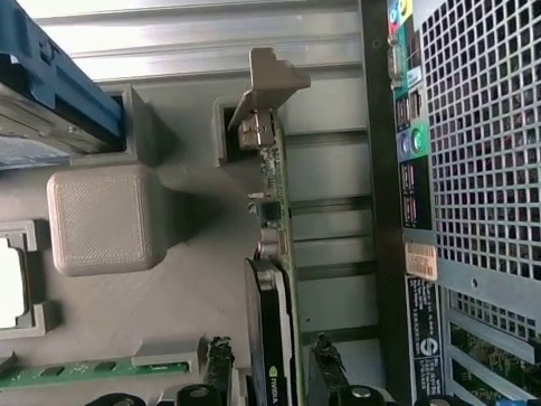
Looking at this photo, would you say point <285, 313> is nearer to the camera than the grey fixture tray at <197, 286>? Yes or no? yes
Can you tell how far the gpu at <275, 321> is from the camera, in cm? 18.1 cm
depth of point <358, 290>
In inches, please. 10.5 in
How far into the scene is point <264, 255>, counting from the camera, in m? 0.195 m
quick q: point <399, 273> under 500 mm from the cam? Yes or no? yes
